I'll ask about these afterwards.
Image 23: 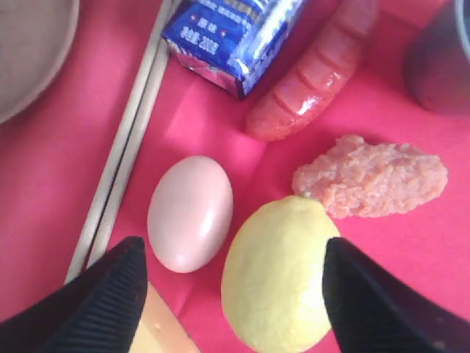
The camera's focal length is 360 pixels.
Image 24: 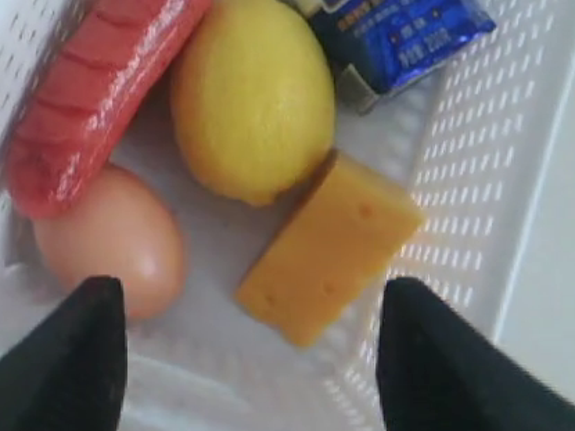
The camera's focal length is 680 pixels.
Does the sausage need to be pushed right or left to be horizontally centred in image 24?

right

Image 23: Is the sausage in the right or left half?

right

